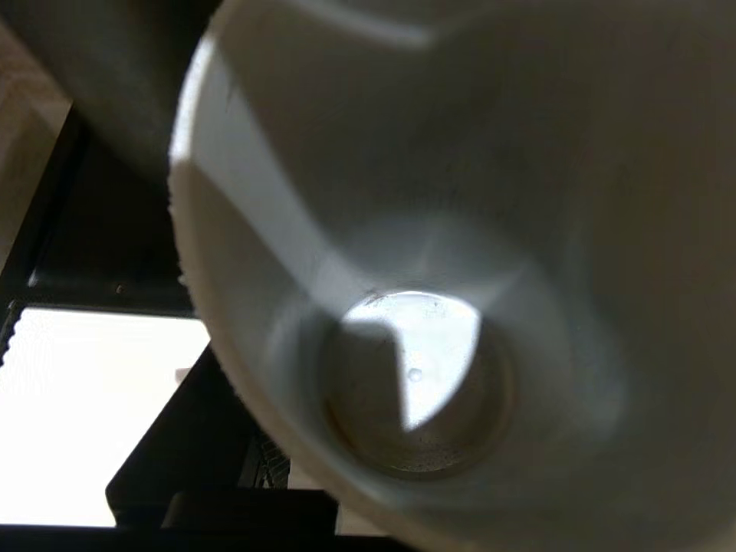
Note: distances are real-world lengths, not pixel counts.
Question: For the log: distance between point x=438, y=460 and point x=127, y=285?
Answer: They're about 0.129 m apart.

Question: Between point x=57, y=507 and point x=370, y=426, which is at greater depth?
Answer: I'd go with point x=57, y=507.

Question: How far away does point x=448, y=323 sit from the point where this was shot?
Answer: Looks like 0.114 m.

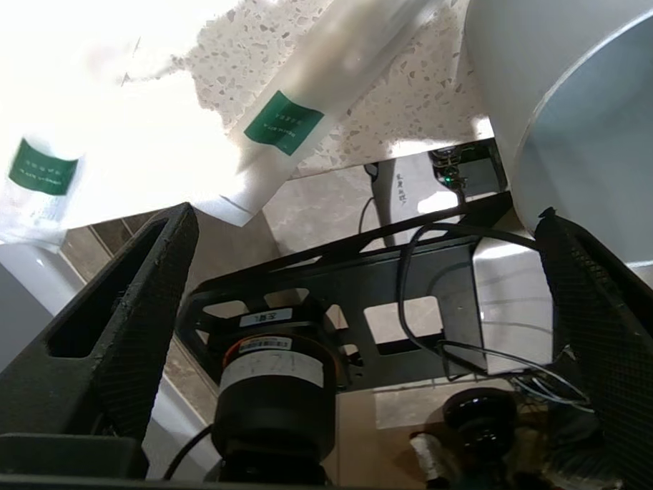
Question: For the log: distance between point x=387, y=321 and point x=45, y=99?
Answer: They're about 0.259 m apart.

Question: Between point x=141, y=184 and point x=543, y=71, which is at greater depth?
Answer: I'd go with point x=141, y=184.

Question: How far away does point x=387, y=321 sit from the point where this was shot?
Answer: Looks like 0.358 m.

